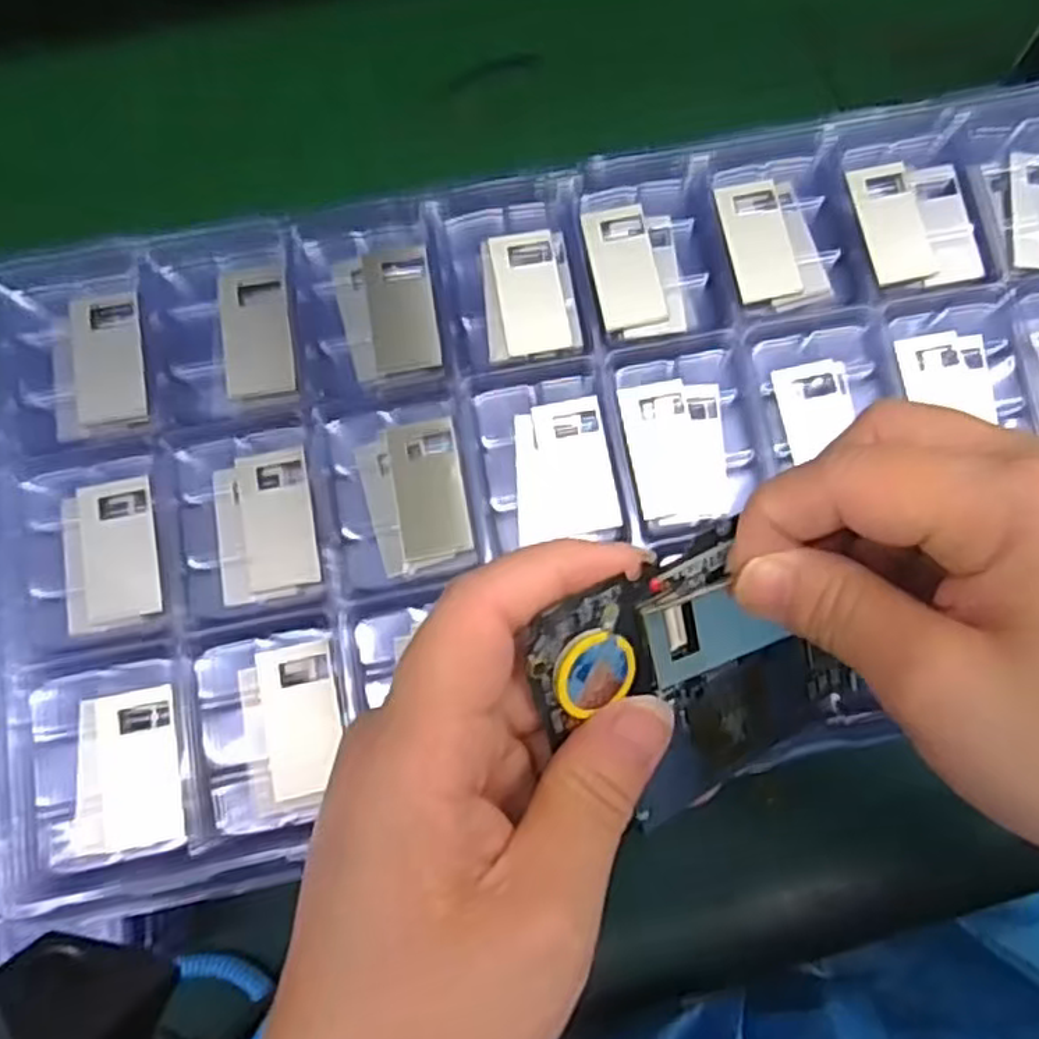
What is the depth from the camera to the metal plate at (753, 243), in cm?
29.4
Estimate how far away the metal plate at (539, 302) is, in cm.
28.8
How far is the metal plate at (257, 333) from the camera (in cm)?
28.5
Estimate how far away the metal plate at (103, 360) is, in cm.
28.3
